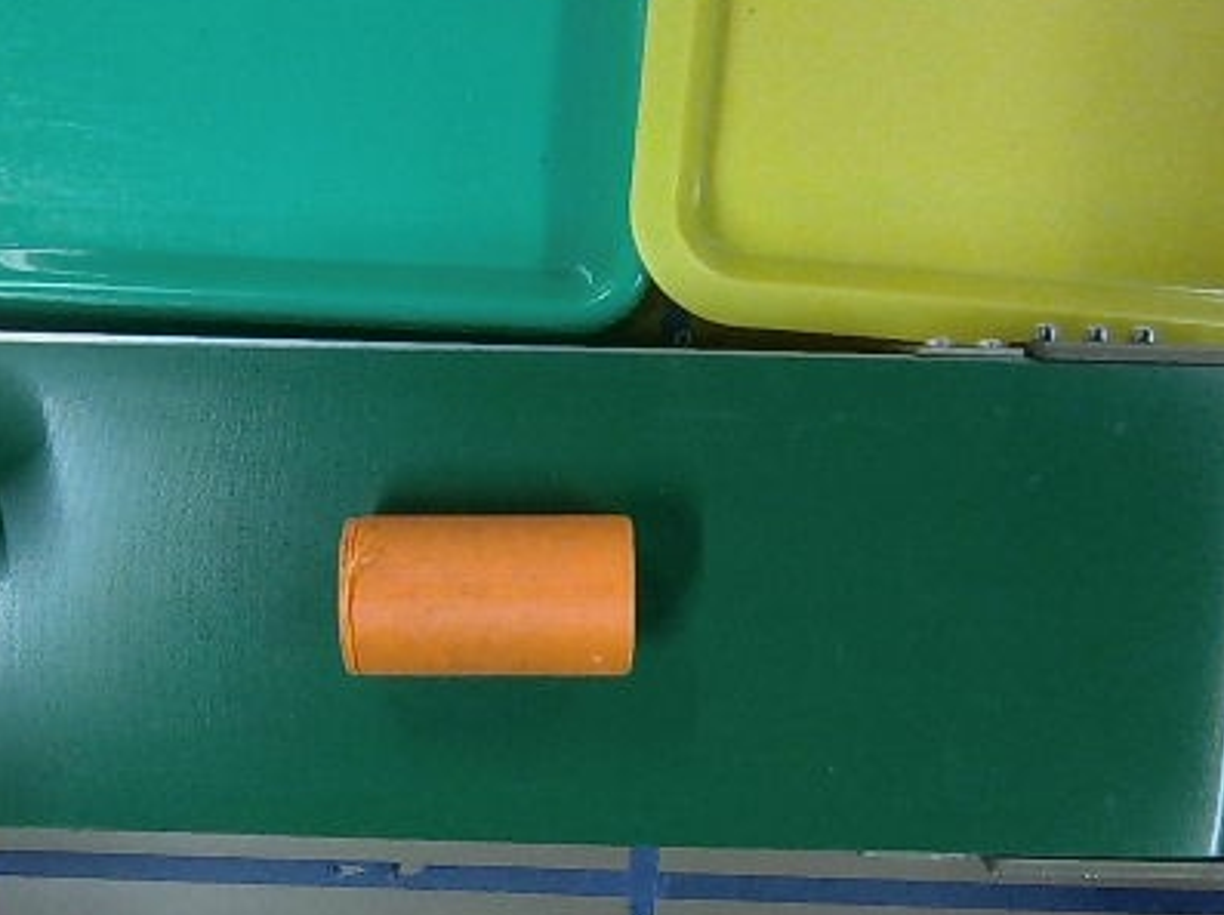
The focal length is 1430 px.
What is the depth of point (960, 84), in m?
0.46
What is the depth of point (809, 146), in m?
0.47
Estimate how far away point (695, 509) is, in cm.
42.0
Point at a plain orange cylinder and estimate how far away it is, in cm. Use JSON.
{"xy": [445, 596], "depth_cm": 38.3}
